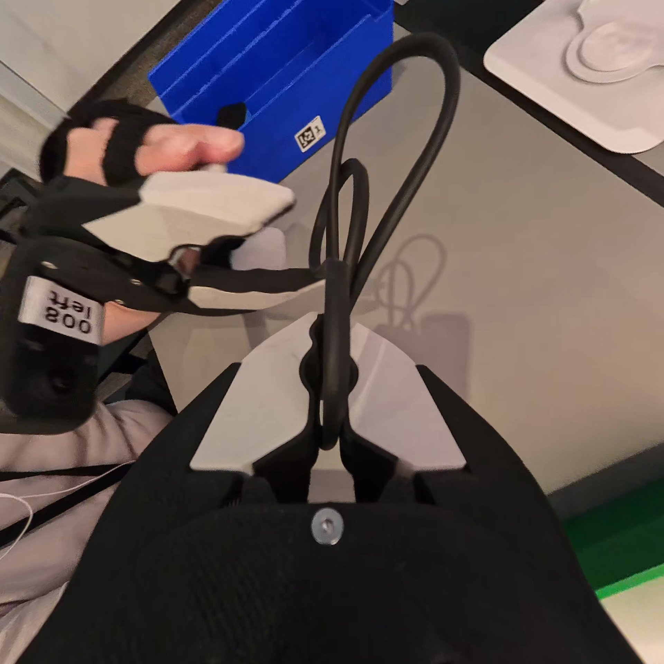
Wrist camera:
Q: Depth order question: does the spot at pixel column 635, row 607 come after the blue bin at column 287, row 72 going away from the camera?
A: No
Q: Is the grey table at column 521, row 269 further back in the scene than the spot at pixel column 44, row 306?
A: Yes
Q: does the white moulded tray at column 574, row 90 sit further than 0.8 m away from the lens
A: No
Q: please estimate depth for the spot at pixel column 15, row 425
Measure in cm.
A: About 12 cm
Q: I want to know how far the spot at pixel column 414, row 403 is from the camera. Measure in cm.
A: About 8 cm
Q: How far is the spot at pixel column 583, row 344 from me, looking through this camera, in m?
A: About 0.26 m
